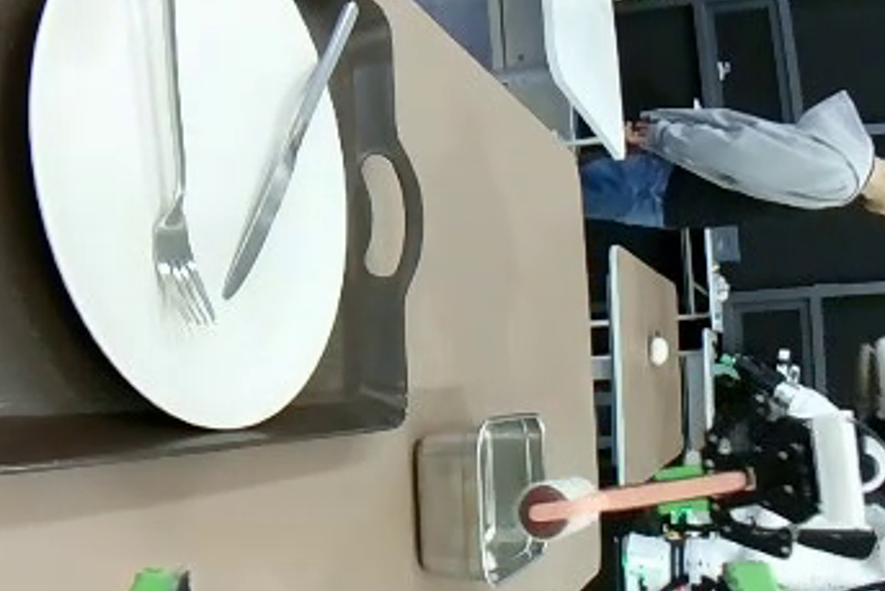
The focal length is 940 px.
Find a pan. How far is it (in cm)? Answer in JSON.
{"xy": [460, 504], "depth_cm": 66.3}
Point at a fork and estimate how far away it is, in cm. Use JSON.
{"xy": [171, 83], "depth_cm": 41.0}
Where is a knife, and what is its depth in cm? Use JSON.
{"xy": [290, 161], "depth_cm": 50.5}
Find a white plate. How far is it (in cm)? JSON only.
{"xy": [89, 135], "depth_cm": 36.1}
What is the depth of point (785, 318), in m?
4.080
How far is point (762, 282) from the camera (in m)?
4.137
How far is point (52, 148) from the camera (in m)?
0.335
